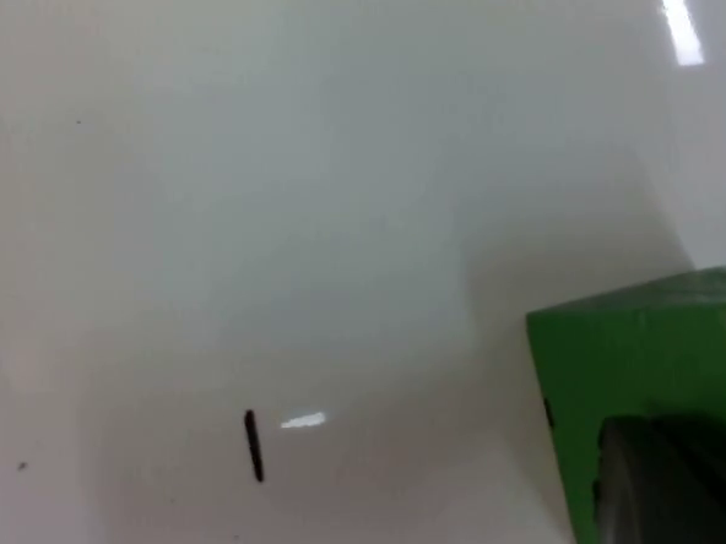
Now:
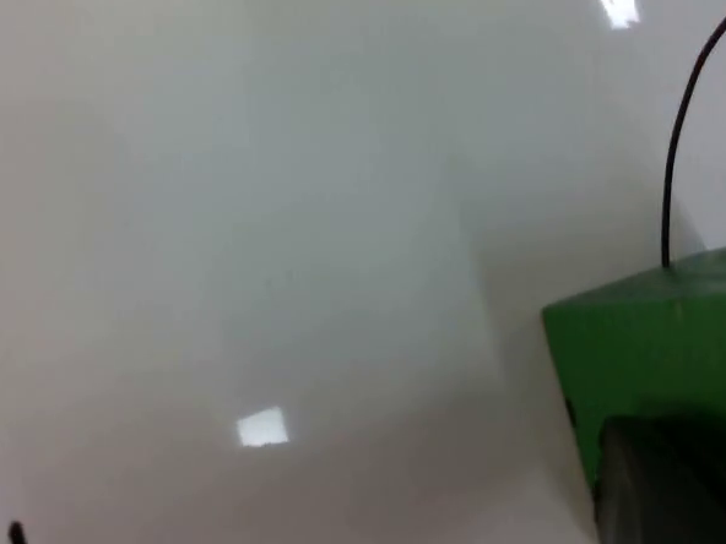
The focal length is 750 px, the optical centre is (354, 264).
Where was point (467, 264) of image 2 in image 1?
[586, 250]
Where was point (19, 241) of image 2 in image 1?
[243, 196]
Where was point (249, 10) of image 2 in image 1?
[423, 23]
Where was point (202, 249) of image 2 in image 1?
[377, 215]
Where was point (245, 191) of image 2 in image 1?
[412, 171]
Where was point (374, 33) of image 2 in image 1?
[521, 48]
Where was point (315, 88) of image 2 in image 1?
[471, 91]
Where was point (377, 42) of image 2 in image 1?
[522, 55]
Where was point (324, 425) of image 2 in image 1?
[463, 371]
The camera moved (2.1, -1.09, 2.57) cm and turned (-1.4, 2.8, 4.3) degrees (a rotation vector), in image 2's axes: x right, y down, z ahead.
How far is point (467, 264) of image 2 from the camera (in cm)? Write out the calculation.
Match in image 1: (586, 250)
Lens distortion: small
Corrected for the turn = (586, 250) rotated by (1.4, -2.8, -4.3) degrees = (544, 216)
Parallax in x = 544 − 467 = 77 px
Pixels from centre = 544 − 354 = 190 px
Depth = (focal length × move right − pixels from centre × move ahead) / parallax = (750 × 2.1 − 190 × 2.57) / 77 = (1575 − 488.3) / 77 = 1086.7 / 77 = 14.1 cm
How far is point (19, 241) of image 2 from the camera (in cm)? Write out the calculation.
Match in image 1: (243, 196)
Lens distortion: small
Corrected for the turn = (243, 196) rotated by (1.4, -2.8, -4.3) degrees = (199, 187)
Parallax in x = 199 − 19 = 180 px
Pixels from centre = 199 − 354 = -155 px
Depth = (focal length × move right − pixels from centre × move ahead) / parallax = (750 × 2.1 − (-155) × 2.57) / 180 = (1575 − (-398.35)) / 180 = 1973.35 / 180 = 11.0 cm
